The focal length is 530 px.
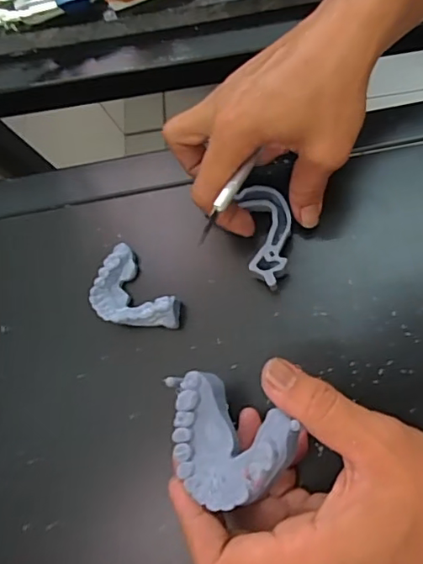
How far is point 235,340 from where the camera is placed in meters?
0.368

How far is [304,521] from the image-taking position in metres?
0.266

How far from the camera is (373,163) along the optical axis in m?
0.371

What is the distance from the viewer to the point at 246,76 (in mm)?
304

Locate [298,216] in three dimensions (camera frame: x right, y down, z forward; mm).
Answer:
(60, -47, 354)

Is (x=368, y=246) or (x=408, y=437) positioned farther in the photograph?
(x=368, y=246)

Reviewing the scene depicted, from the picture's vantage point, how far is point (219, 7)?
0.355 metres

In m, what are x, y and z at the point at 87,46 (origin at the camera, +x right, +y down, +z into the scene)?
(-0.093, -0.181, 0.394)

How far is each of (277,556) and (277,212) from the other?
0.632 ft

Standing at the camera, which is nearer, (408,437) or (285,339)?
(408,437)

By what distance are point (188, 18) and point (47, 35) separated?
0.105 metres

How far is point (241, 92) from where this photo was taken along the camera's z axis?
0.297 m

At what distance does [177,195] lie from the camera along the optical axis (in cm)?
39.9

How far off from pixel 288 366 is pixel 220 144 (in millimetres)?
129

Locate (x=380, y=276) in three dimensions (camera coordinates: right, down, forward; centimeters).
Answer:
(11.5, -0.6, 35.4)

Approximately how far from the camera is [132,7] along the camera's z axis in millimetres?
364

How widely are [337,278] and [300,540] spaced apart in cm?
15.9

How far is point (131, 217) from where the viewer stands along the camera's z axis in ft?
1.325

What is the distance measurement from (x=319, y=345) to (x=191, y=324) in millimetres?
88

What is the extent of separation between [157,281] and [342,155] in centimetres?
16.3
